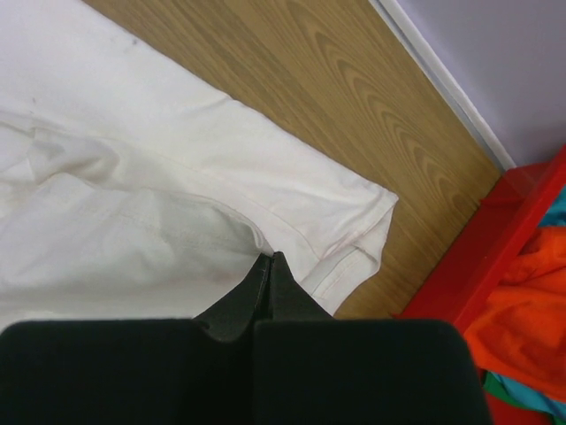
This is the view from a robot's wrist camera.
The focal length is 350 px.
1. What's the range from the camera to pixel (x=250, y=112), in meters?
Its depth is about 0.279 meters.
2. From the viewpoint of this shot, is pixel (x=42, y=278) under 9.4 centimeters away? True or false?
false
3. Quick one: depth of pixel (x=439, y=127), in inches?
Around 13.3 inches.
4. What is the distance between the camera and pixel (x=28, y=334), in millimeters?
Approximately 33 millimeters.
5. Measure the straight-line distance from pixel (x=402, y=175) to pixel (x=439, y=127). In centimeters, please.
That's roughly 6.5 centimeters.
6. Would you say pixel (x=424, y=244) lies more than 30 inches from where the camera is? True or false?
false
